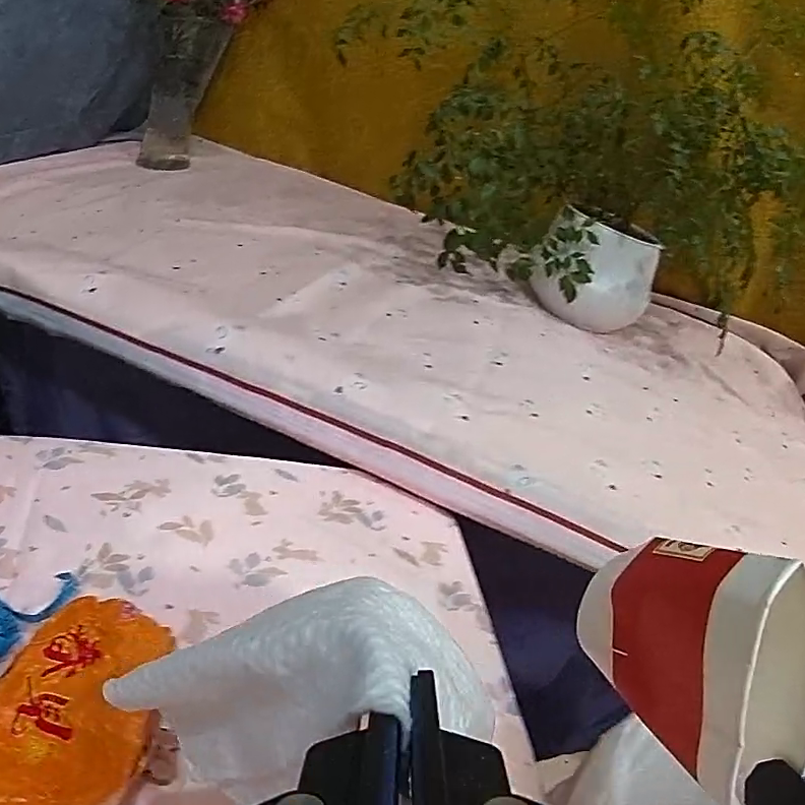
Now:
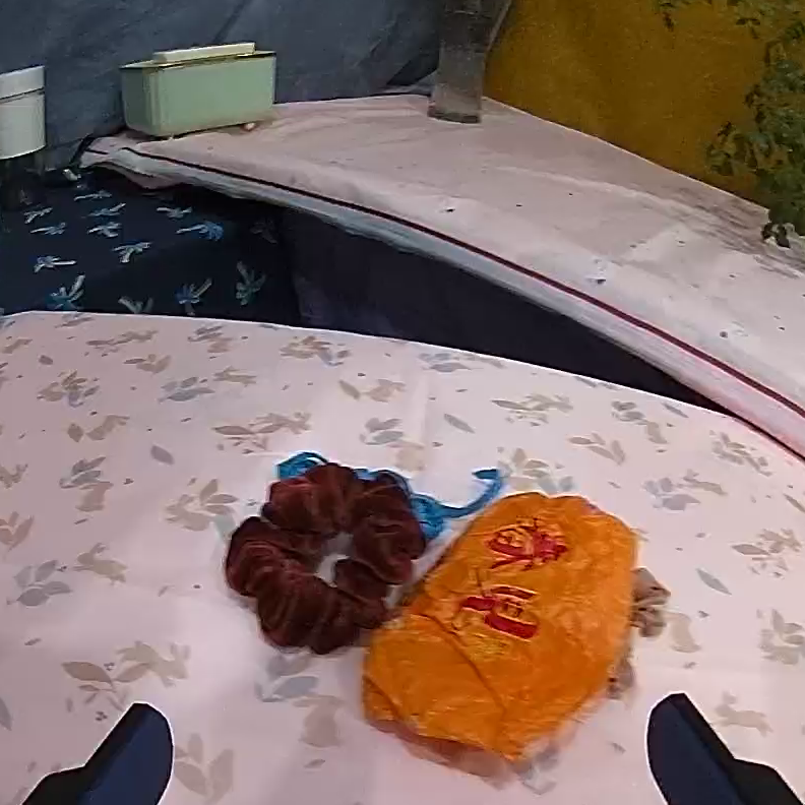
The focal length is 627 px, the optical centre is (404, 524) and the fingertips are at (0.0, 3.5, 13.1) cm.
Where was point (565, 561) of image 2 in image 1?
[96, 667]
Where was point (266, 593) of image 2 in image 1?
out of view
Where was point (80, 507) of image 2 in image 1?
out of view
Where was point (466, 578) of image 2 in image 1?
[21, 687]
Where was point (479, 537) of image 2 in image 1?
[39, 645]
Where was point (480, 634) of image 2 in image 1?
[34, 737]
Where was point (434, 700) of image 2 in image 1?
out of view
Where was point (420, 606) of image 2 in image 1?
out of view
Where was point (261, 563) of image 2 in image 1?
out of view
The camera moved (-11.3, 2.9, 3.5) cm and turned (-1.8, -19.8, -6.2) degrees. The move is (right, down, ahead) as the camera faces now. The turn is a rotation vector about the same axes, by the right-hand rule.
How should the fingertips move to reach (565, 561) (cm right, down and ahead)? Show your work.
Match in image 1: (96, 667)
Lens distortion: too large to triangulate
Depth by eye ≈ 24.2 cm
Right of the camera ≈ 6.4 cm
Down from the camera ≈ 1.5 cm
Offset = (right, down, depth) − fingertips = (6.4, 1.5, 24.2) − (0.0, 3.5, 13.1) = (6.4, -2.0, 11.1) cm
Between the fingers? no
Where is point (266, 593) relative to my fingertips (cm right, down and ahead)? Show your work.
Match in image 1: out of view, so can't triangulate
Depth by eye ≈ 23.5 cm
Right of the camera ≈ -5.3 cm
Down from the camera ≈ 2.7 cm
Offset = (right, down, depth) − fingertips = (-5.3, 2.7, 23.5) − (0.0, 3.5, 13.1) = (-5.3, -0.8, 10.4) cm
Between the fingers? no
